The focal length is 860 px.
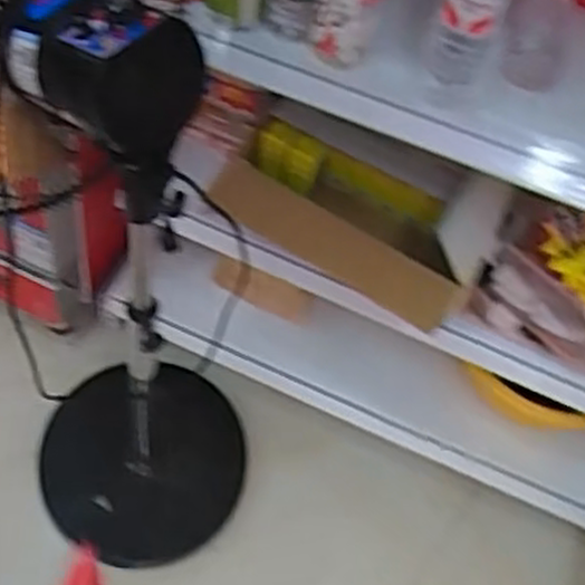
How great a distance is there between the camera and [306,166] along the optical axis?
1.155 metres

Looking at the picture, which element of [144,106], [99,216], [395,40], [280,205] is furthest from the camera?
[99,216]

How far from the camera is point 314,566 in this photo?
1.284 metres

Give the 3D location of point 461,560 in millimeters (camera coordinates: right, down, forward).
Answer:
(242, 383, 1305)

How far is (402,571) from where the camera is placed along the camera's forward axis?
4.233ft

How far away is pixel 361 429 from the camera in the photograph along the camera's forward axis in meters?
1.340

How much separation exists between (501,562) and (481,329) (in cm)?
36.6

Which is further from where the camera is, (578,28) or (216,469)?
(216,469)

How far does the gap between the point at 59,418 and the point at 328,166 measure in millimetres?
589

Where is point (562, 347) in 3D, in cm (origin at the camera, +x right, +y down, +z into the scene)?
(34.4, 6.8, 113.7)

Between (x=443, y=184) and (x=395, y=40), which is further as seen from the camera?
(x=443, y=184)

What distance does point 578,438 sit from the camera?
1276 millimetres

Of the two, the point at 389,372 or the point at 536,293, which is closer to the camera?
the point at 536,293

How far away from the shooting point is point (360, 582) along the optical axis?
1.279 m

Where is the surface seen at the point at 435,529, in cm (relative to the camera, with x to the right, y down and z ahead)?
(20.9, 34.4, 132.2)

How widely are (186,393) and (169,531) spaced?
8.15 inches

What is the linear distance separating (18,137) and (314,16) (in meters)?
0.335

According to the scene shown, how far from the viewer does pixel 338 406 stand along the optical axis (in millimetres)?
1332

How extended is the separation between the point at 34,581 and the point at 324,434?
47.3 cm

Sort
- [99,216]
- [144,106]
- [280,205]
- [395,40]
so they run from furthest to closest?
[99,216], [280,205], [395,40], [144,106]

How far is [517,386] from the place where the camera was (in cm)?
120.3

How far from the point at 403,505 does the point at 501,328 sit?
335 mm

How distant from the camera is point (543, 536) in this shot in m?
1.324
